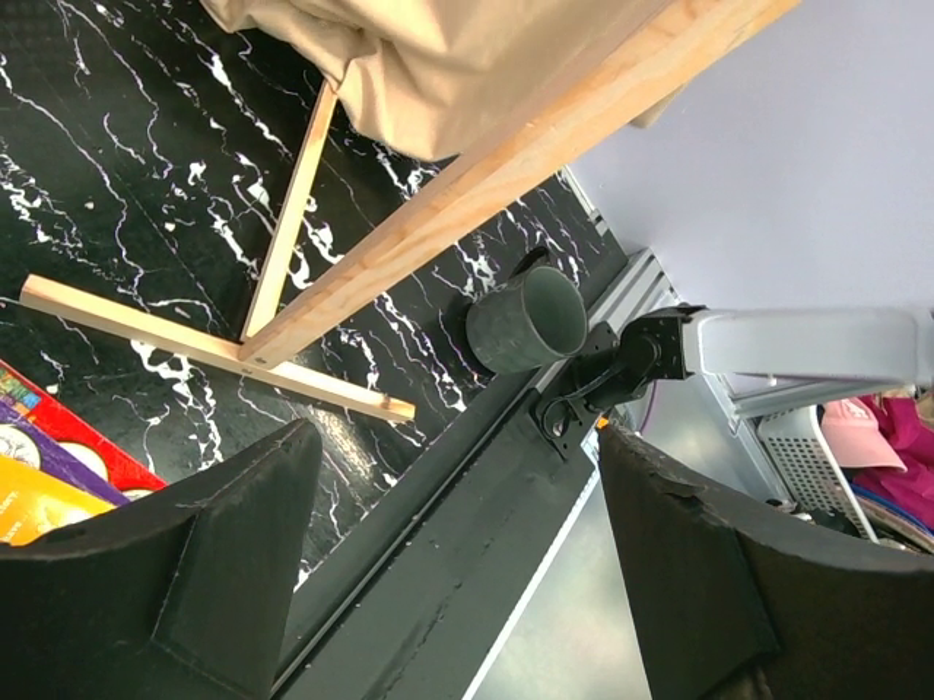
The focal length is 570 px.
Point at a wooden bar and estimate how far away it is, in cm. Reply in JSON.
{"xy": [44, 295], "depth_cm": 32.4}
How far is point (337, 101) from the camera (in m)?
0.540
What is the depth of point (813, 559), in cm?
6.5
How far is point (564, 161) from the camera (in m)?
0.196
